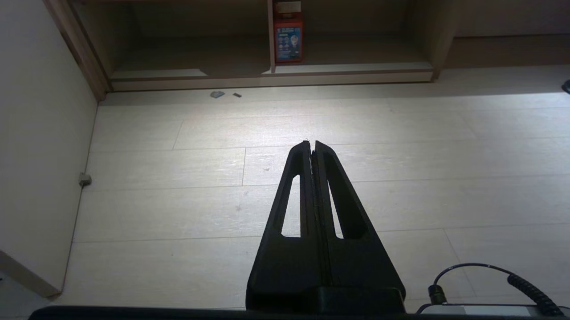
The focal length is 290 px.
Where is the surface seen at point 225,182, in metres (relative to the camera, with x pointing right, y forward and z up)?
(-0.210, 0.994, -0.070)

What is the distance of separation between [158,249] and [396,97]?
117.4cm

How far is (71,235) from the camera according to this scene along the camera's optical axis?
2.813 feet

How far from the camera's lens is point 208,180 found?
3.285ft

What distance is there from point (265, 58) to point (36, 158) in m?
1.05

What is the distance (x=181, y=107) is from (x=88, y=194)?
0.53 metres

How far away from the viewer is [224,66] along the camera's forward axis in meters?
1.44

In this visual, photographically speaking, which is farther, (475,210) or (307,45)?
(307,45)

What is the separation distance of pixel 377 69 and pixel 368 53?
0.17 metres

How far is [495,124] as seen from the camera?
3.990ft

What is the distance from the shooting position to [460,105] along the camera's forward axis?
1313 millimetres

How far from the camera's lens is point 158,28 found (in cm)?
166.0

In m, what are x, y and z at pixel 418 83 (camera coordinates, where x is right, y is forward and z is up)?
(0.663, 1.454, 0.399)

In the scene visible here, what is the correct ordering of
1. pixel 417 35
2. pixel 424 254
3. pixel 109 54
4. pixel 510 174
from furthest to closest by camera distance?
pixel 417 35 > pixel 109 54 > pixel 510 174 > pixel 424 254

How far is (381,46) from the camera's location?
5.182ft

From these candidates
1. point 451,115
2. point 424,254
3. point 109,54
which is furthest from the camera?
point 109,54

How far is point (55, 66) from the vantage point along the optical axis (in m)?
1.02

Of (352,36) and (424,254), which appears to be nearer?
(424,254)

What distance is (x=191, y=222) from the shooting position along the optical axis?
883 mm

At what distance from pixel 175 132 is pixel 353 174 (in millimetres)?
731

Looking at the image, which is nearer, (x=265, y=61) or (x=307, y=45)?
(x=265, y=61)

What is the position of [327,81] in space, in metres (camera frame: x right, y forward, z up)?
(0.199, 1.426, 0.399)

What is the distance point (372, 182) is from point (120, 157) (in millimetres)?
929
